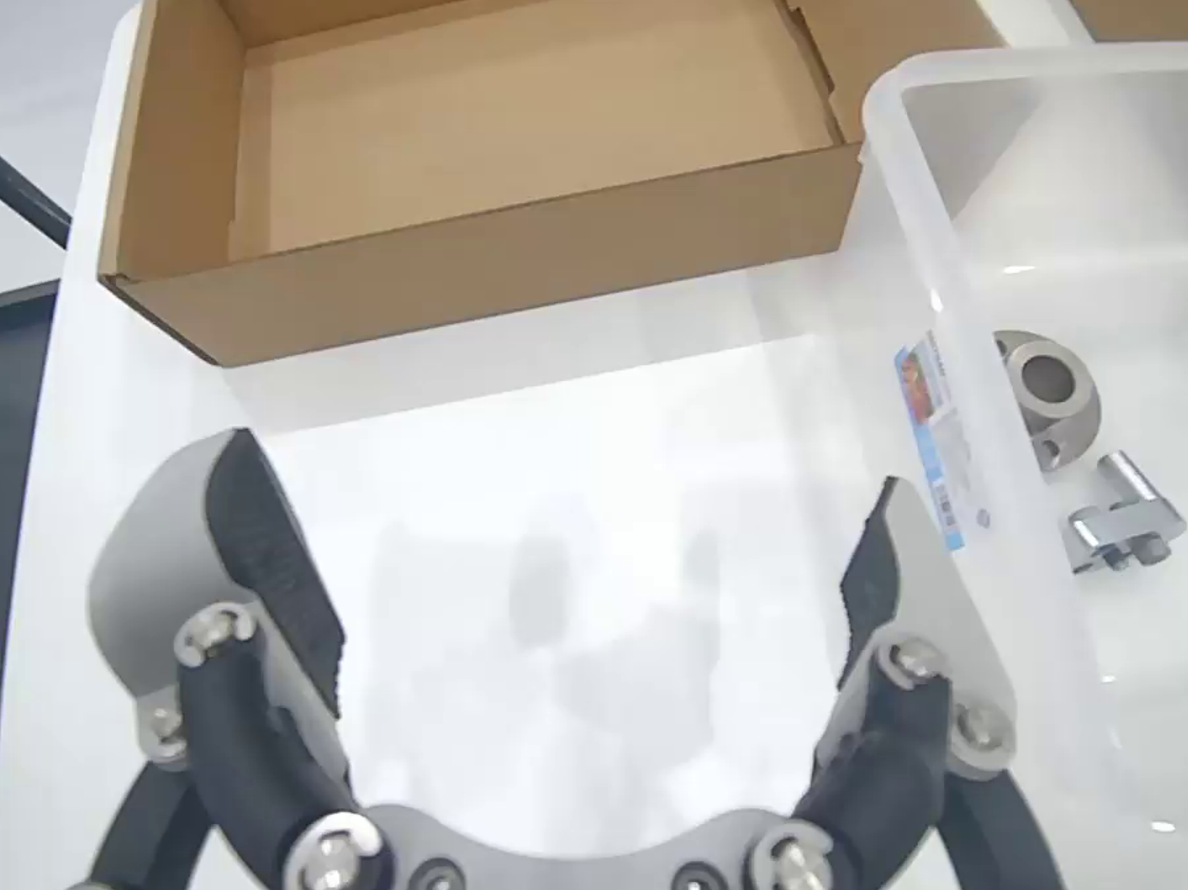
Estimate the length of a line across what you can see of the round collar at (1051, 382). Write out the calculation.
Actual size ≈ 4.7 cm
Opposite edges: (1034, 334), (1079, 458)
Size in pixels = √((1079 - 1034)² + (458 - 334)²) = 132 px
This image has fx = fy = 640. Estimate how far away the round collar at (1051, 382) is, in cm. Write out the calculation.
Distance = focal length × actual size / size in pixels = 640 × 4.7 / 132 = 22.8 cm
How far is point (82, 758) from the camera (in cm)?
21.9
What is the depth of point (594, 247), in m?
0.231
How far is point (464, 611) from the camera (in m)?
0.225
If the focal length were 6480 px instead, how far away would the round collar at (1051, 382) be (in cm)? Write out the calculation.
Distance = focal length × actual size / size in pixels = 6480 × 4.7 / 132 = 230.7 cm
